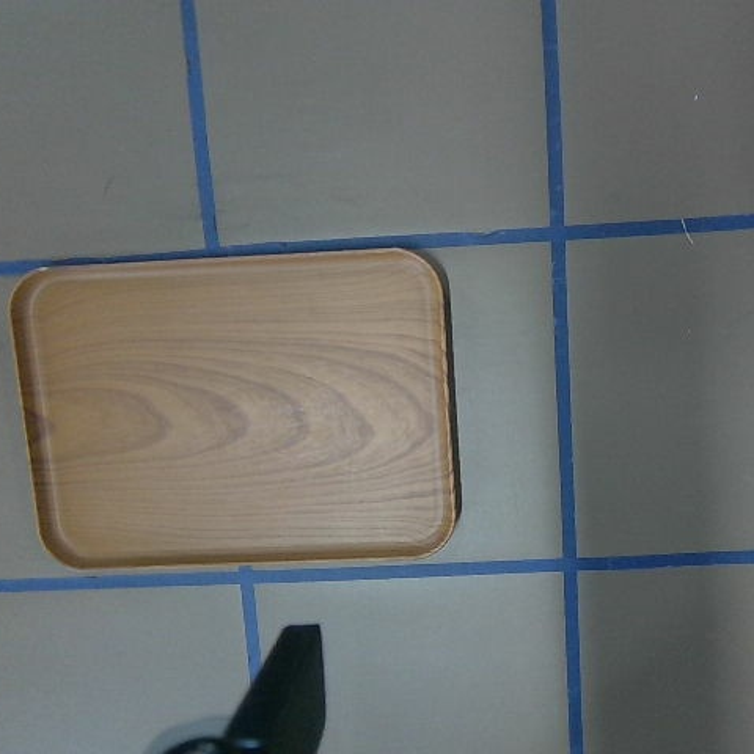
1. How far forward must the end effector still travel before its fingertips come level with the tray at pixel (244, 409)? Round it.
In the gripper's forward direction, the gap from the tips to the tray at pixel (244, 409) measures 0.37m.
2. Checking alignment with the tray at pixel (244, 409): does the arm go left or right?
Relative to the end effector, the tray at pixel (244, 409) falls on the left.
